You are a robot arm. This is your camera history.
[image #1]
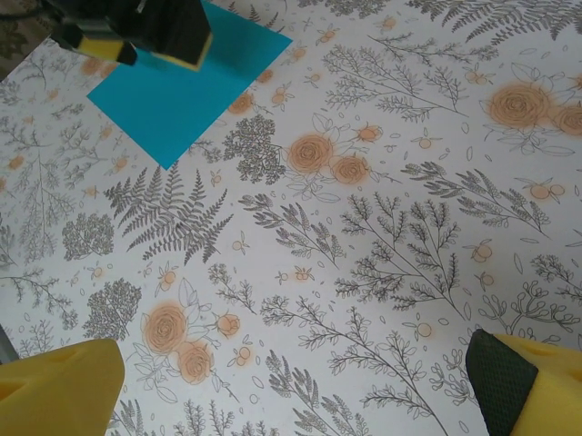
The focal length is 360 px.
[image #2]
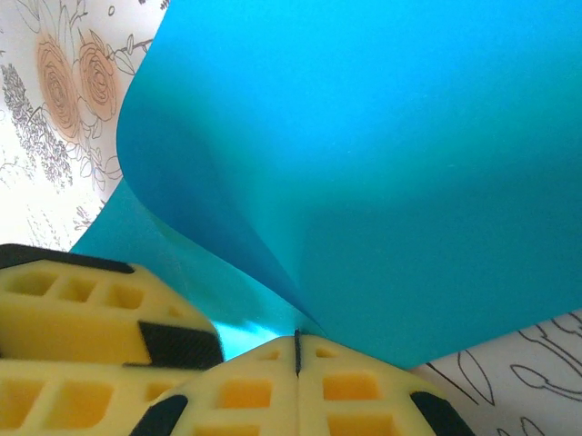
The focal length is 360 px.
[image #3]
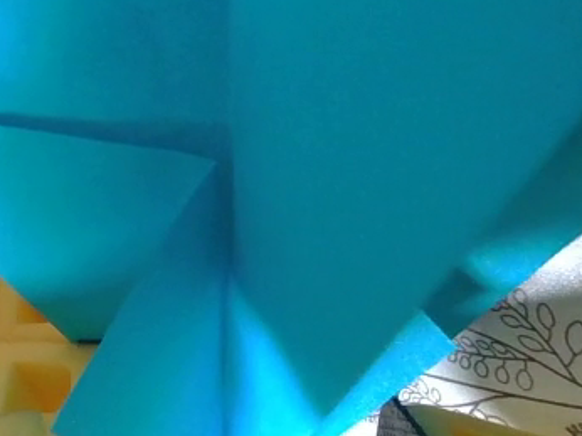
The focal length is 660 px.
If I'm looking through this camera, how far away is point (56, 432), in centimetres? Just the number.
8.5
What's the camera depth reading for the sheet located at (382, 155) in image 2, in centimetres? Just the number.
6.3
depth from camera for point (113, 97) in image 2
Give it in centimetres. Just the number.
12.0
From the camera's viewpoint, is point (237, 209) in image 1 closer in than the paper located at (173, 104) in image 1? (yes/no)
Yes
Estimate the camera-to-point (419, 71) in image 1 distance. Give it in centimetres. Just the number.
32.3
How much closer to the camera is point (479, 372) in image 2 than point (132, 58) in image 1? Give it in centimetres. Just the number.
31.9
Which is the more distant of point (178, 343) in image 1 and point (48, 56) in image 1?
point (48, 56) in image 1
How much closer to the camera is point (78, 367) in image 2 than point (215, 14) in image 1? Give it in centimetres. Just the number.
36.8
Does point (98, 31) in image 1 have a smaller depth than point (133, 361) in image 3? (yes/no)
No
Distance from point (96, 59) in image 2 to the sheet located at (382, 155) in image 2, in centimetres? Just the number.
10.9
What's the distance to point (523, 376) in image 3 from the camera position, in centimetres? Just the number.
9.3
